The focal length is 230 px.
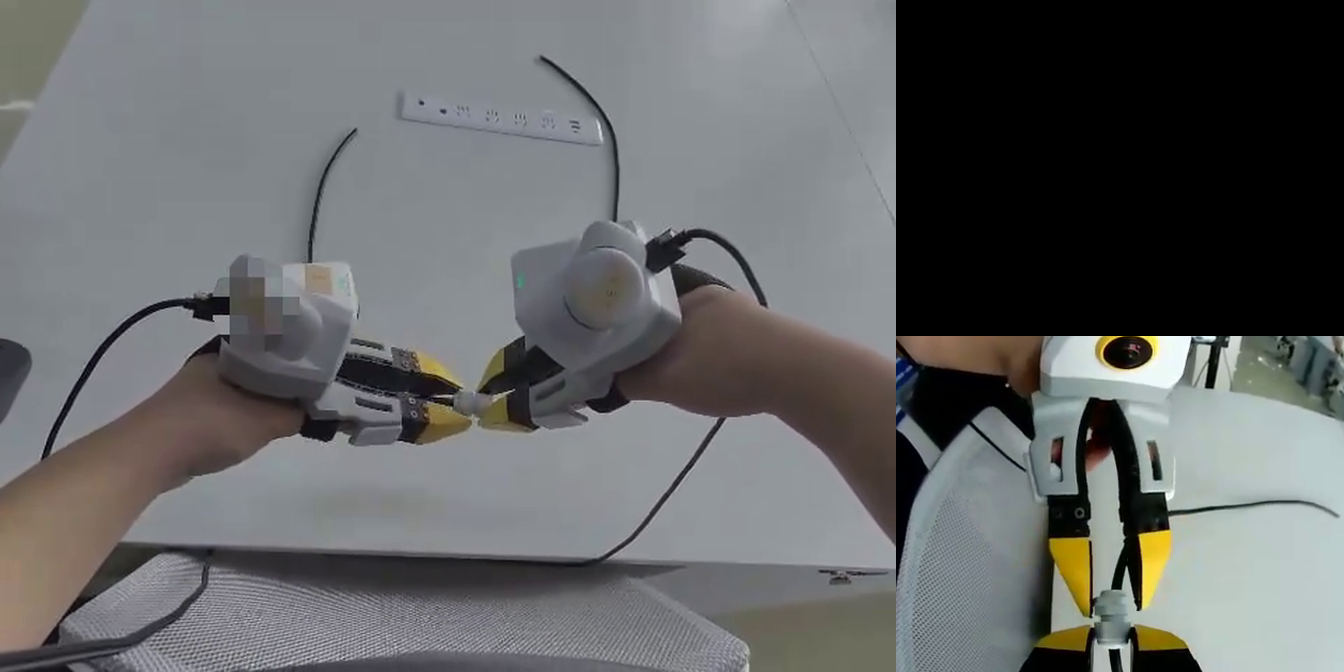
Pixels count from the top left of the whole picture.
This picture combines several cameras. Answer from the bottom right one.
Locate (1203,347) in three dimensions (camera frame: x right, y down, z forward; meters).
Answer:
(0.668, -1.224, 1.367)

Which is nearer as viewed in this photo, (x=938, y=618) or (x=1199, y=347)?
(x=938, y=618)

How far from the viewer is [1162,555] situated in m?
0.122

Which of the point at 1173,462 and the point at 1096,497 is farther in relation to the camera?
the point at 1096,497

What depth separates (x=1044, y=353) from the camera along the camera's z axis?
0.082 meters

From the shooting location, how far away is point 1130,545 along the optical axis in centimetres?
12.6

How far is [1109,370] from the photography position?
94mm

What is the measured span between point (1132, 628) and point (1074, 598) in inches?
1.36

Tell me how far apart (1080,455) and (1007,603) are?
0.219 meters

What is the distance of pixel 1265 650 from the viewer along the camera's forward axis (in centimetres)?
20.1

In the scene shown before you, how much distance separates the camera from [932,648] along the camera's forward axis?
125 millimetres

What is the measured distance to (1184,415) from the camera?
438mm

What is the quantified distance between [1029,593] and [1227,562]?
26.5cm

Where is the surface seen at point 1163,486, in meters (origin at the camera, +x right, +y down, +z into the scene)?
(0.025, -0.010, 0.127)

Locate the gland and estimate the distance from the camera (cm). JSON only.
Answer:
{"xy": [1110, 620], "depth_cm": 10.5}

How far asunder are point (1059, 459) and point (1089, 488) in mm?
227

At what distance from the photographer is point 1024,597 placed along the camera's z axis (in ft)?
0.837

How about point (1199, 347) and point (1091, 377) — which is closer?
point (1091, 377)
